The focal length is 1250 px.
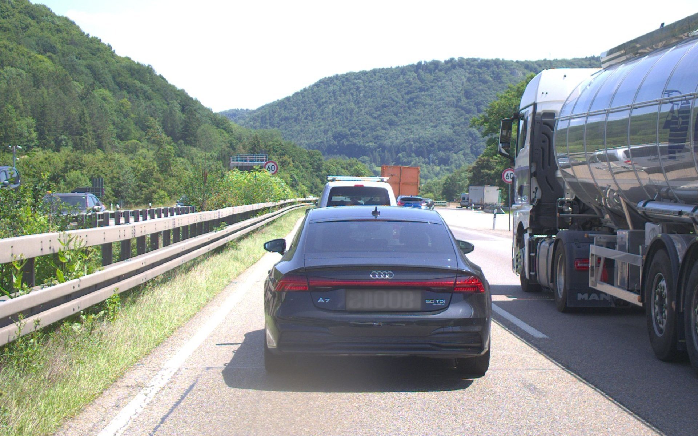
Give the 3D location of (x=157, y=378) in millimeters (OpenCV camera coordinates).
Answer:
(-1578, 1362, 10380)

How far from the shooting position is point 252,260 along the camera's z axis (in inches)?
1032

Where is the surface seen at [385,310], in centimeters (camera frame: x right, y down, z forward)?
(29, 71, 924)

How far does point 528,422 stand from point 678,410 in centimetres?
125

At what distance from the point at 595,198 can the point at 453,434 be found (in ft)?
33.0

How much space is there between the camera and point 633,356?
12.0 metres

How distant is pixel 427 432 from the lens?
797 cm

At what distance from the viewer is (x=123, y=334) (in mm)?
11772

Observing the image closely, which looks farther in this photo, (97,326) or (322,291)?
(97,326)

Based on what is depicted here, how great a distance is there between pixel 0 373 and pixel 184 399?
1.52m

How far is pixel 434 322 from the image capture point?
30.4 feet

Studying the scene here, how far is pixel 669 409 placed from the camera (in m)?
8.96

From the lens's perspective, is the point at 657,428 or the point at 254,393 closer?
the point at 657,428

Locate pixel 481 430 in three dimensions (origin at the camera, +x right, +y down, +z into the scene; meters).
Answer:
(0.88, 1.41, 8.19)

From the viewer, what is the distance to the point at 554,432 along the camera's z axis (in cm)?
824

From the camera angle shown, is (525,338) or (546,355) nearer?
(546,355)

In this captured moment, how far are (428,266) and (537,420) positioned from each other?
147 centimetres

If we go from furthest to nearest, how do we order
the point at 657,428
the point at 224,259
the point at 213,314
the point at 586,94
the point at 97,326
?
the point at 224,259 > the point at 586,94 > the point at 213,314 > the point at 97,326 > the point at 657,428

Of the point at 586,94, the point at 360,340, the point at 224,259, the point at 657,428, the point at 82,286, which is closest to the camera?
the point at 657,428

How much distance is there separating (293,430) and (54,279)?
4443mm

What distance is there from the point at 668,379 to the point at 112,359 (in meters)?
4.67

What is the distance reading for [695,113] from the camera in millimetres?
11317

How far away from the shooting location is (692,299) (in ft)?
35.8
